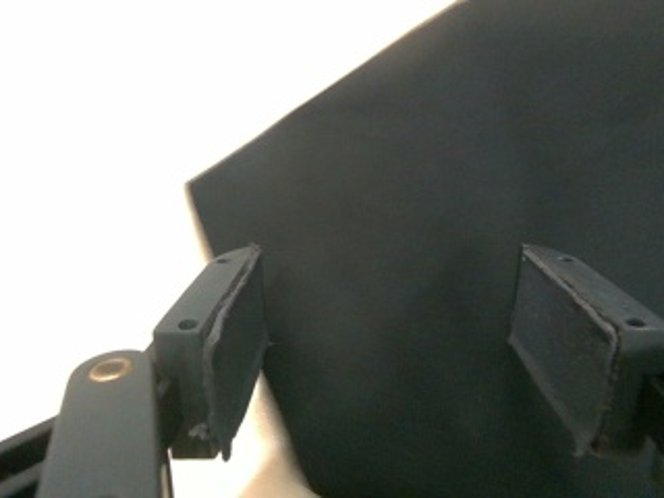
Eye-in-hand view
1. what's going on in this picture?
a gripper's two open jaws are over a dark piece of fabric on a bright white surface.
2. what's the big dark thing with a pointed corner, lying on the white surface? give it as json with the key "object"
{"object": "dark cloth"}
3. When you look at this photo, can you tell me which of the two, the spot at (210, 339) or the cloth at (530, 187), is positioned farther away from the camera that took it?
the cloth at (530, 187)
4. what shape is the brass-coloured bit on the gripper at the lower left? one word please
round
